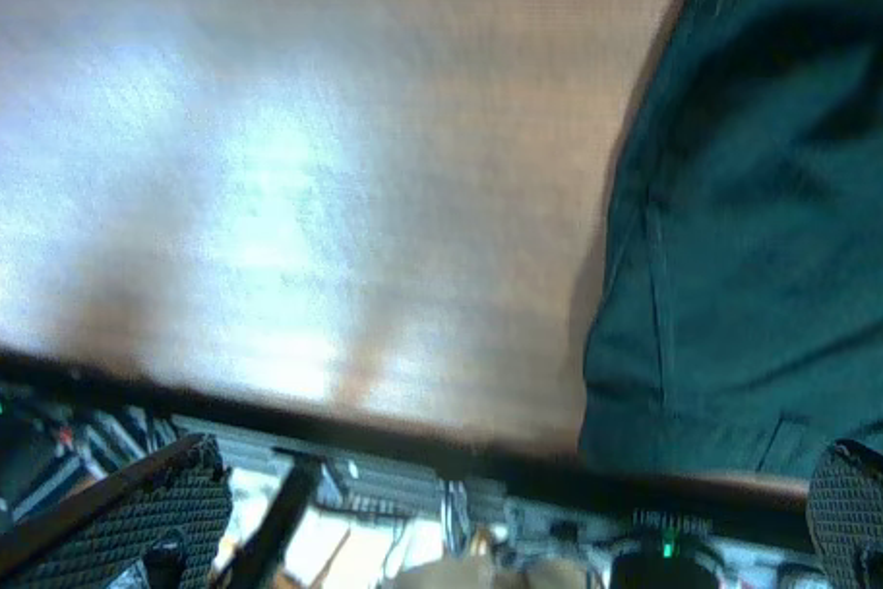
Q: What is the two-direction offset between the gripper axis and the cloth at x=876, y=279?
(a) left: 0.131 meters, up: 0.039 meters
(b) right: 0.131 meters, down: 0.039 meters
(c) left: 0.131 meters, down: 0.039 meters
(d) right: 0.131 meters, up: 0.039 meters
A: (b)
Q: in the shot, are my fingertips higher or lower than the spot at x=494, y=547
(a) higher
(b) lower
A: (a)
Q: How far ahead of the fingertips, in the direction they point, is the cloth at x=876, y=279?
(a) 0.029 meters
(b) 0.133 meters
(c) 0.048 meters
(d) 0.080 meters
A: (b)
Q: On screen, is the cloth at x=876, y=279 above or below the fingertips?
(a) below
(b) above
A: (b)
